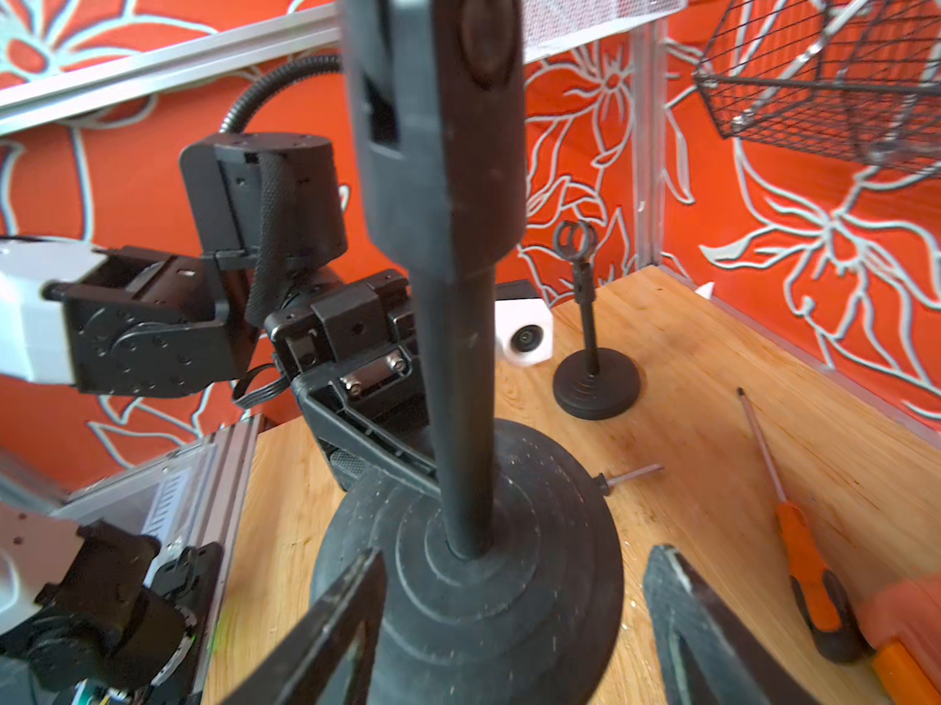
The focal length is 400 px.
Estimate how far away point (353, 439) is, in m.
0.164
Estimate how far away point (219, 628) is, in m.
0.398
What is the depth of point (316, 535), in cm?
45.5
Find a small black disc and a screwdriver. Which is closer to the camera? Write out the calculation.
Small black disc: pixel (595, 398), depth ≈ 50.0 cm
Screwdriver: pixel (818, 591), depth ≈ 29.1 cm
Comparison: 29.1 < 50.0
Closer: screwdriver
